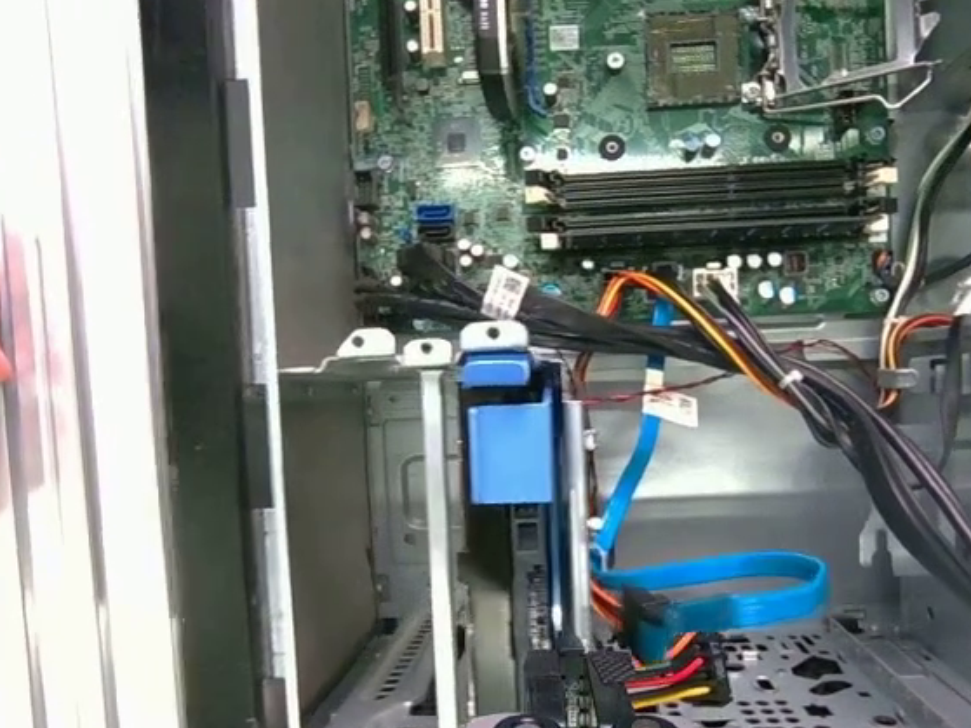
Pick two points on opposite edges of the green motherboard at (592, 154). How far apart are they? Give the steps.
Physical size ≈ 24.4 cm
Edges: (354, 154), (888, 154)
Size in pixels = 888 - 354 = 534 px
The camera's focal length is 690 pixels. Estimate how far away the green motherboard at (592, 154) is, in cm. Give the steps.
Depth = focal length * physical size / size in pixels = 690 * 24.4 / 534 = 31.5 cm
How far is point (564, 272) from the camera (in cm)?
31.8
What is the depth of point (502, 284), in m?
0.25
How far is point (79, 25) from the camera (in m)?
0.35
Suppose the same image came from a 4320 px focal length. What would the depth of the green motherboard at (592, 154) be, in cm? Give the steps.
Depth = focal length * physical size / size in pixels = 4320 * 24.4 / 534 = 197.4 cm
